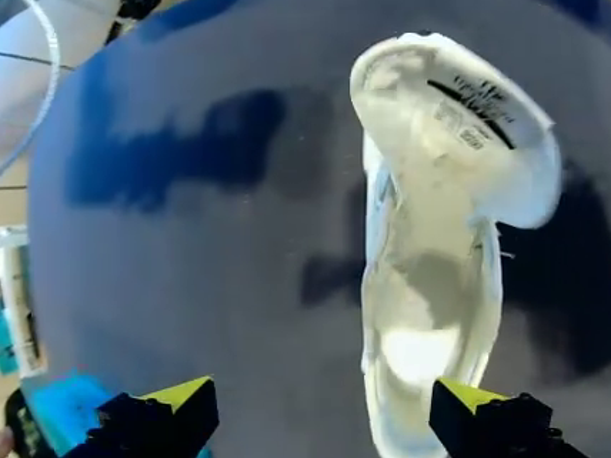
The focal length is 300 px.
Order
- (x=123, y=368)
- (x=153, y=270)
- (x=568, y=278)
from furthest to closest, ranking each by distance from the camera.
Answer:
(x=123, y=368), (x=153, y=270), (x=568, y=278)

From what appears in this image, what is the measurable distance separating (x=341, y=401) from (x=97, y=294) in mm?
401

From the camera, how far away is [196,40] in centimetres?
30.9

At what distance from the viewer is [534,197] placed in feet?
0.239

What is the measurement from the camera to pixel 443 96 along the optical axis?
0.267ft

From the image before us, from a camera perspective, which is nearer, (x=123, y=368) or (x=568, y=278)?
(x=568, y=278)

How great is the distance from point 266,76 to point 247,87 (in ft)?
0.073

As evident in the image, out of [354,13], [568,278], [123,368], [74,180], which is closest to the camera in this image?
[568,278]

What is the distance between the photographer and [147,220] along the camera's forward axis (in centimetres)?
33.6

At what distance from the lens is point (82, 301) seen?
41.9 cm

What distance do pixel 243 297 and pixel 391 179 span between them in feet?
0.668

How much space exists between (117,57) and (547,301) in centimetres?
65.4

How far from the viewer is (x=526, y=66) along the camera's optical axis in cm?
18.6

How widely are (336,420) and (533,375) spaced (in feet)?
0.645

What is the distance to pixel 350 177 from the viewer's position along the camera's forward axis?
0.246m

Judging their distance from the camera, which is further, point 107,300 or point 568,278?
point 107,300

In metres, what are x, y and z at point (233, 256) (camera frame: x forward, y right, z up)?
(0.290, -0.071, -0.025)

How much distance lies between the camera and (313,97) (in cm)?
25.6

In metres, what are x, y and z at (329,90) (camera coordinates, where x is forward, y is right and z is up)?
(0.251, 0.019, 0.125)

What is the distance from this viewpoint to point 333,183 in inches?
9.90

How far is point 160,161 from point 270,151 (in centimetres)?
15.0

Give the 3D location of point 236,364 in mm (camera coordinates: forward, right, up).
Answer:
(294, -76, -143)

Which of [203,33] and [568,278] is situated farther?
[203,33]
